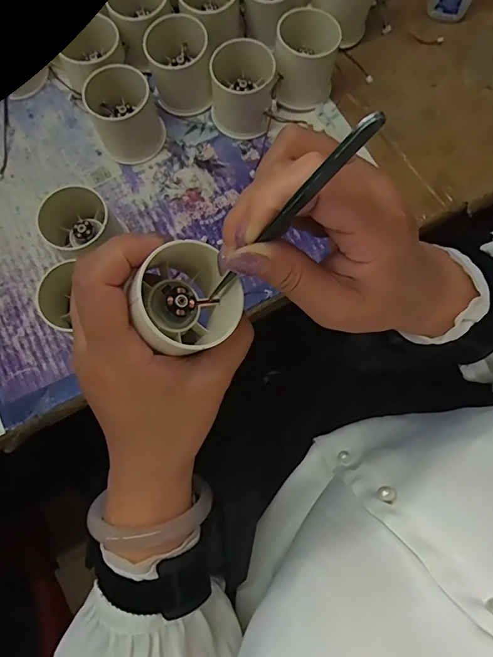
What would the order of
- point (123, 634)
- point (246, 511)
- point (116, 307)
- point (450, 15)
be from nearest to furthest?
point (116, 307) < point (123, 634) < point (246, 511) < point (450, 15)

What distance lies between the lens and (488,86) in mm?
370

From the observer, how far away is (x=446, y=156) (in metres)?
0.358

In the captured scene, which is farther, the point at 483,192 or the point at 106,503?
the point at 483,192

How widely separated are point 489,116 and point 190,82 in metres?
0.262

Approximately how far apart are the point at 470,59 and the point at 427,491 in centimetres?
38.3

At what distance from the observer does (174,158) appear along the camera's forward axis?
361 millimetres

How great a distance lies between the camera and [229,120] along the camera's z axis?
1.181ft

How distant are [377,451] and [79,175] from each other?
321 millimetres

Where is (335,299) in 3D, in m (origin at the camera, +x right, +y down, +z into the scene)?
(0.039, -0.013, 0.186)

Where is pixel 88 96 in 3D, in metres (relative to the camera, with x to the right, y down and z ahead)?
(-0.129, -0.189, 0.343)

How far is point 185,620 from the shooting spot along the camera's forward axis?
0.238 metres

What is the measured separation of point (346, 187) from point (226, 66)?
0.268 m

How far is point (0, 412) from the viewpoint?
315mm

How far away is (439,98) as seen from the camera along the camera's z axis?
371 mm

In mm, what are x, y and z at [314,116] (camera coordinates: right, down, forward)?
(60, -187, 370)

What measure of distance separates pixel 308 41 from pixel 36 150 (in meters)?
0.251

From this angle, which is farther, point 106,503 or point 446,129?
point 446,129

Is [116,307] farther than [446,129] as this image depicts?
No

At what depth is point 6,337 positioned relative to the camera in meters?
0.328

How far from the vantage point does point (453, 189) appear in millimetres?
348

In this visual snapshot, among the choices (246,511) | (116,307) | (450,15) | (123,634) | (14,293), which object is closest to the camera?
(116,307)

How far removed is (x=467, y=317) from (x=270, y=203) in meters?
0.133
